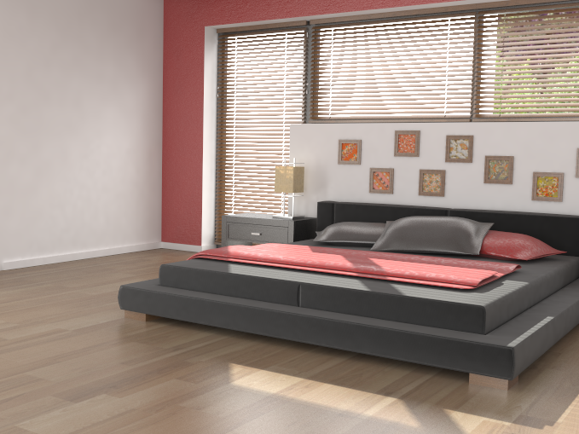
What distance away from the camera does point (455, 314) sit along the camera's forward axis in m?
3.39

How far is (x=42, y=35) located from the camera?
595 cm

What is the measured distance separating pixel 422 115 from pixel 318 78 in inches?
39.2

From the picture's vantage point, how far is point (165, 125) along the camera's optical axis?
23.8 ft

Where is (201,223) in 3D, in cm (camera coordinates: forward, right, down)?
(710, -83, 6)

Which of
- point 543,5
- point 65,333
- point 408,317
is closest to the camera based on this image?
point 408,317

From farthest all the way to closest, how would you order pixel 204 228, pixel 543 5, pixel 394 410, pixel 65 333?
1. pixel 204 228
2. pixel 543 5
3. pixel 65 333
4. pixel 394 410

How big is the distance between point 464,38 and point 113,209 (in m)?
3.31

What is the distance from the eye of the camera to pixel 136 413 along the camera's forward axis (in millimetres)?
2701

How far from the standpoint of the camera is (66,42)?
20.3ft

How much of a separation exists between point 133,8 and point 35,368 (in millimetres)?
4455

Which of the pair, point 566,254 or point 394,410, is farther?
point 566,254

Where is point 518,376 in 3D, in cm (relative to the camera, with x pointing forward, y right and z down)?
(338, 100, 70)

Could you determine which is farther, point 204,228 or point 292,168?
point 204,228

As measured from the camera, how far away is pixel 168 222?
24.0 feet

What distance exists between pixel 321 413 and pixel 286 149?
421 centimetres

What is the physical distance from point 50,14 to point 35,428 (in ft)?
14.3

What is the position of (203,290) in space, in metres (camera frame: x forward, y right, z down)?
(4.11, -0.47, 0.40)

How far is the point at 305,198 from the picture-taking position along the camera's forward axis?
639cm

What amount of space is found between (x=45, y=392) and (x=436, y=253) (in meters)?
2.86

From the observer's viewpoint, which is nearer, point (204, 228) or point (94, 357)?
point (94, 357)

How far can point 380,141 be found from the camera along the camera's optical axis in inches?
237

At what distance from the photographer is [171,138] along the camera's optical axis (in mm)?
7228
